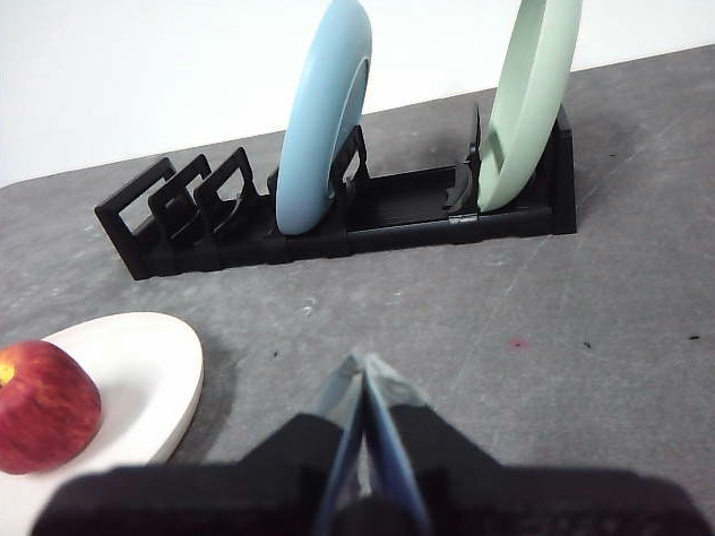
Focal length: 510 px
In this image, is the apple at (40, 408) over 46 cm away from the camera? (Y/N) N
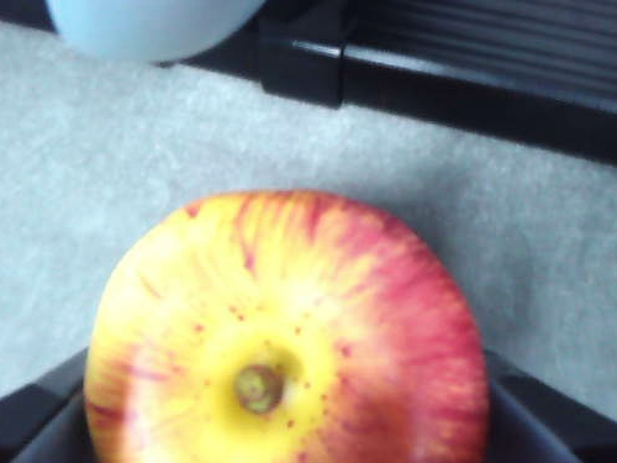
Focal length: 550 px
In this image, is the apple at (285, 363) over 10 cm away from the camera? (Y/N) N
